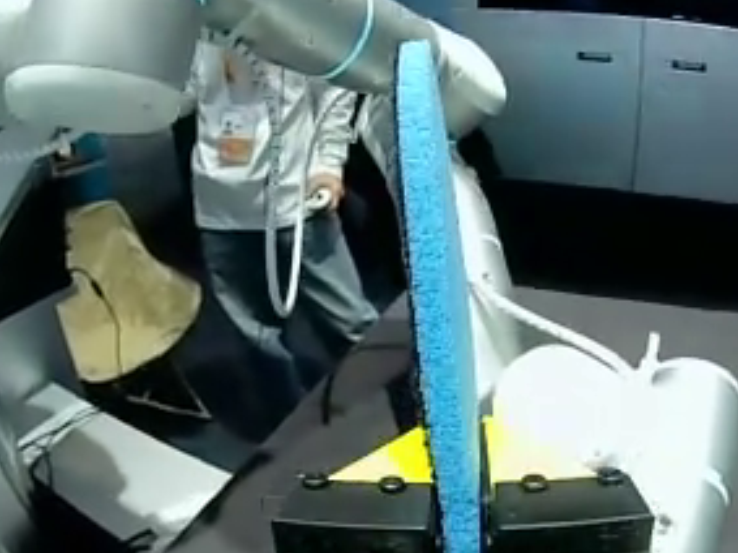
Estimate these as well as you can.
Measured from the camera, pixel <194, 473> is 0.853m away.
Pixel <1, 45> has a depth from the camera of 0.306m.
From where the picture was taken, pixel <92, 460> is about 0.876m away.
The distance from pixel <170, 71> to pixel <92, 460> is 0.817m.
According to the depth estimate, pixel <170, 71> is 0.317m from the camera.
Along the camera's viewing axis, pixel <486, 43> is 2.359m out.
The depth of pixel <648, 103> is 2.128m.
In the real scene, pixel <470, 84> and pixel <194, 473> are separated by 0.730m, point to point.
